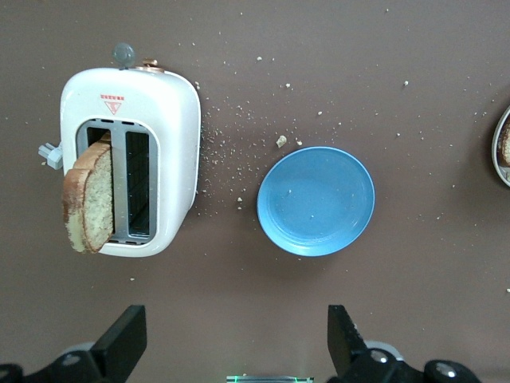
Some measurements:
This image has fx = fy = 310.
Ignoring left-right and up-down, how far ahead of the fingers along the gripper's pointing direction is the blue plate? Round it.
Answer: About 38 centimeters
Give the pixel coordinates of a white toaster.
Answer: (171, 128)
